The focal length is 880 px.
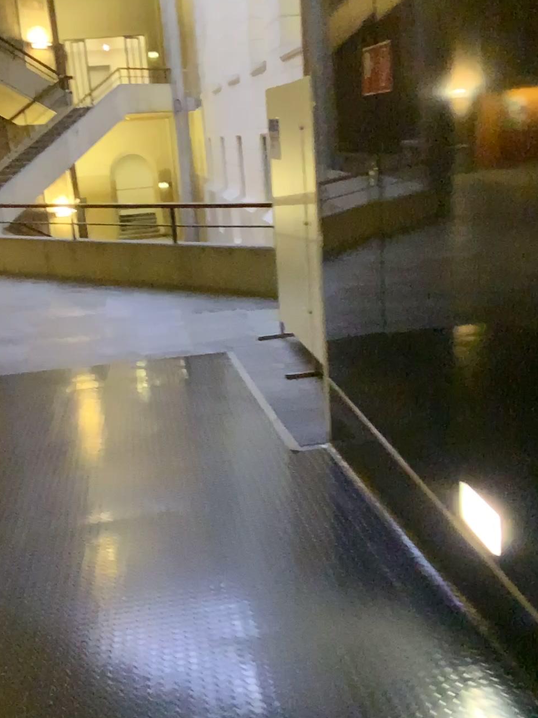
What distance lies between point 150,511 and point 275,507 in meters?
0.50

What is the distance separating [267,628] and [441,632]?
1.62 ft

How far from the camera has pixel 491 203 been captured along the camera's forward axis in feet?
6.96

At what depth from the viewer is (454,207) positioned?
2.39 metres

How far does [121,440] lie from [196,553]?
4.69 ft

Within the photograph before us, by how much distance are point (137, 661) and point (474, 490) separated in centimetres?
103

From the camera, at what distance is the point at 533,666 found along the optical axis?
2.11 m

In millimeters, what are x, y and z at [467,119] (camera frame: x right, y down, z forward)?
(491, -593, 2223)

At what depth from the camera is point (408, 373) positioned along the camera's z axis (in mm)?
3026

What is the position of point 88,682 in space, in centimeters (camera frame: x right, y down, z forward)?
(-48, 85, 230)

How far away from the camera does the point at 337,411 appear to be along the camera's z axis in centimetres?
405

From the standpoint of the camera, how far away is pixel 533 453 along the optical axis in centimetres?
200

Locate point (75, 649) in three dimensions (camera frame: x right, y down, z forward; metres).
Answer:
(-0.55, 0.83, 2.48)

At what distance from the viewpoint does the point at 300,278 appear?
14.9 ft

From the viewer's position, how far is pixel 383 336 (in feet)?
10.6

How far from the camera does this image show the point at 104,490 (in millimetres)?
3775
